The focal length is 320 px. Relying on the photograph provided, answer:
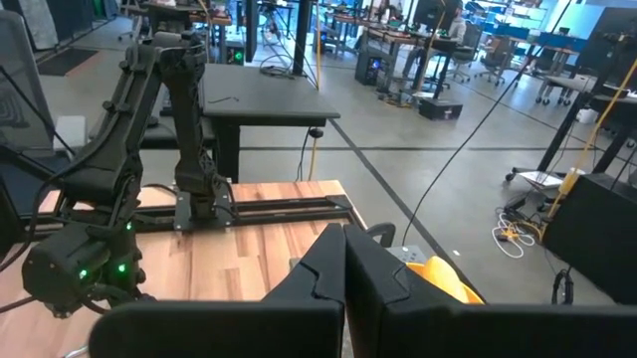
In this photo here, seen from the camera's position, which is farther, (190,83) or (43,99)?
(43,99)

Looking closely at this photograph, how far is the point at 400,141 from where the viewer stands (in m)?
3.624

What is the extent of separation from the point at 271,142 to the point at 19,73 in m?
2.091

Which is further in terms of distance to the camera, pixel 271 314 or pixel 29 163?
pixel 29 163

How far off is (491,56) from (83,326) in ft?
21.979

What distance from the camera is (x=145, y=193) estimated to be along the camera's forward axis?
83.4 centimetres

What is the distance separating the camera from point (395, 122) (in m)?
4.139

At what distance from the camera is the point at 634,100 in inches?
86.23

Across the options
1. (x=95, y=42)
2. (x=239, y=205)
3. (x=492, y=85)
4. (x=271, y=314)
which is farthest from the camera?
(x=492, y=85)

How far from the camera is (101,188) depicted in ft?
1.277

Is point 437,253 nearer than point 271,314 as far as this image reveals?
No

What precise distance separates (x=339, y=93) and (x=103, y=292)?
4.717 meters

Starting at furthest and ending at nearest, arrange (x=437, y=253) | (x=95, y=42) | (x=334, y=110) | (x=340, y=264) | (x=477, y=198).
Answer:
(x=95, y=42) > (x=477, y=198) > (x=437, y=253) > (x=334, y=110) > (x=340, y=264)

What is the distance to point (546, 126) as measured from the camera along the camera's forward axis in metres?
4.843

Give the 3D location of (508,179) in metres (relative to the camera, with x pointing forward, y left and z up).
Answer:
(3.151, -1.890, 0.019)

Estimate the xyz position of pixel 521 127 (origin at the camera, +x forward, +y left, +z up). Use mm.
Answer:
(4644, -2977, 779)

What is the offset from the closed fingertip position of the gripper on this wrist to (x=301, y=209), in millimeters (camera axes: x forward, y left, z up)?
(745, 49, -55)

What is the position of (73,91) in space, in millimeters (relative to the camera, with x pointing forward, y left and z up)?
(3380, 2565, 947)

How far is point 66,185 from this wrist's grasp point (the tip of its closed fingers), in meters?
0.419

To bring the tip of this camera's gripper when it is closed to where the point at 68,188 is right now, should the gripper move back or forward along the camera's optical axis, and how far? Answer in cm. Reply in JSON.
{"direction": "forward", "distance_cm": 28.0}

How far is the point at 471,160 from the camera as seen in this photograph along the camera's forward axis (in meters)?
3.448

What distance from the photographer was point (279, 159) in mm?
2922

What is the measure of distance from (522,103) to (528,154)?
2391 mm

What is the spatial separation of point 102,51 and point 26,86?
445.4cm

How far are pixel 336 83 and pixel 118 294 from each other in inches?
205.83

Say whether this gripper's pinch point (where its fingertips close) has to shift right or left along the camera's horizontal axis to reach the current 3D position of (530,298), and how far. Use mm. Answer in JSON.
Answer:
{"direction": "right", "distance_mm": 1253}

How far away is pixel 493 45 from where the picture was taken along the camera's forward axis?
5582 millimetres
